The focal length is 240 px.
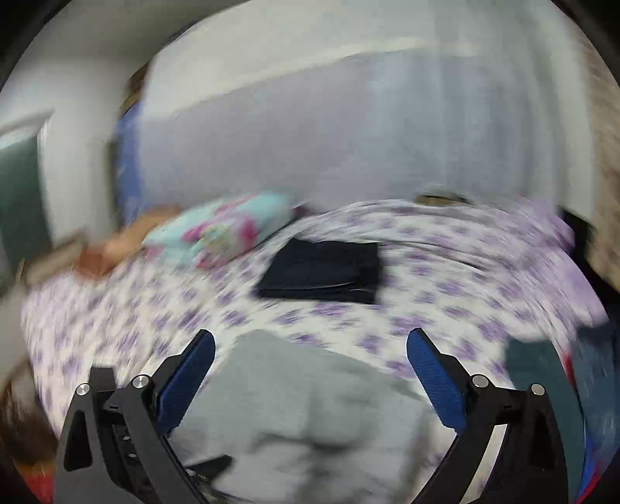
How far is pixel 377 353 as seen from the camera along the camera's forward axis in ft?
1.066

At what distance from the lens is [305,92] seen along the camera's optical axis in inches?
27.41

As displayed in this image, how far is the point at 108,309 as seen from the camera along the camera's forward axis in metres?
0.436

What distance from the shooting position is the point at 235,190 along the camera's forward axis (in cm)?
97.8

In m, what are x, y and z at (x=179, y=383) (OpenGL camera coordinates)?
(-0.048, -0.043, -0.070)

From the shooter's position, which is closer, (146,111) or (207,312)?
(207,312)

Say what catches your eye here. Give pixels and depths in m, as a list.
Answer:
- bed [445,271]: 0.502 m

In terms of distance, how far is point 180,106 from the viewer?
0.834m

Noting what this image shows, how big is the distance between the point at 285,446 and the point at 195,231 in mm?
599

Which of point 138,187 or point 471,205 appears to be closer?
point 471,205

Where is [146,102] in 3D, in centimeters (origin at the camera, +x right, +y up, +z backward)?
(-94.5, 92.1, -87.5)

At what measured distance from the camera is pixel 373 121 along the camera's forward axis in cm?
65.5

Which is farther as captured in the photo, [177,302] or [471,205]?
[471,205]

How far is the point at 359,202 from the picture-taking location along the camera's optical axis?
0.800 metres

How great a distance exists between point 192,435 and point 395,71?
967 millimetres

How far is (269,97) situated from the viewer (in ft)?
2.424

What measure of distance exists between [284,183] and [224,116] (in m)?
0.405

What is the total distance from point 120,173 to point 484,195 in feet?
7.140
